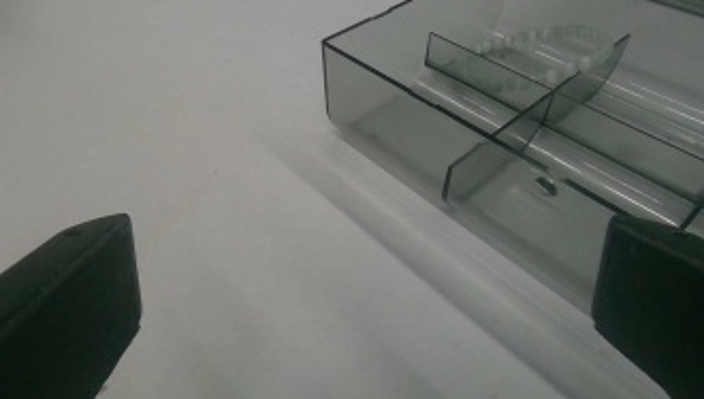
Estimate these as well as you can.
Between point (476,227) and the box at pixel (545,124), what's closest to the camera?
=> The nearer one is point (476,227).
